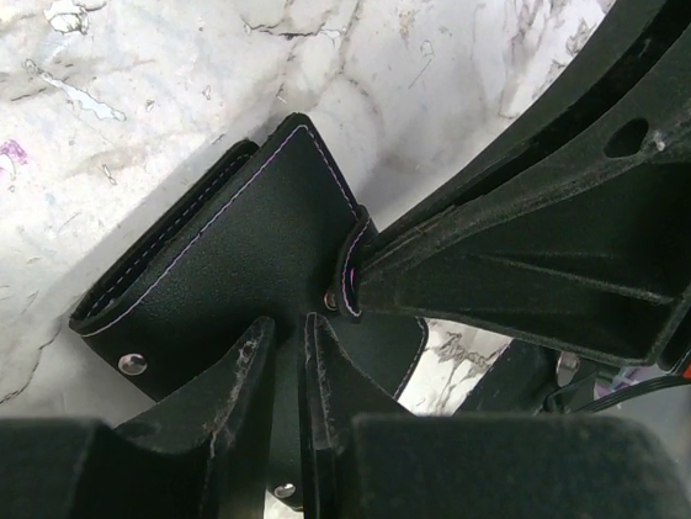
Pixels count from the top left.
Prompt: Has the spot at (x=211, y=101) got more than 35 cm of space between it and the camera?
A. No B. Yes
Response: A.

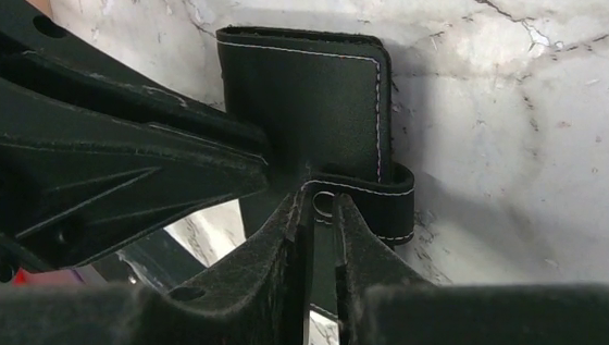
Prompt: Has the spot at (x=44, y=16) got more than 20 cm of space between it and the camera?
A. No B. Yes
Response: A.

